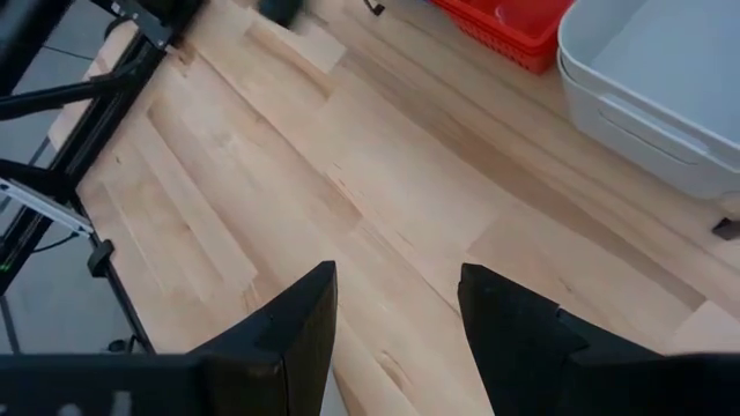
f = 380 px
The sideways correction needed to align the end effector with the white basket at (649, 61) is 20 centimetres to the right.
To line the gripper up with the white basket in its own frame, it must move 6 centimetres up.
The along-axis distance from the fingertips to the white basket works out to 21 centimetres.
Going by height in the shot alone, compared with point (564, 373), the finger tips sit higher.
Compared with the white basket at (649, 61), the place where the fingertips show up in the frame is lower.
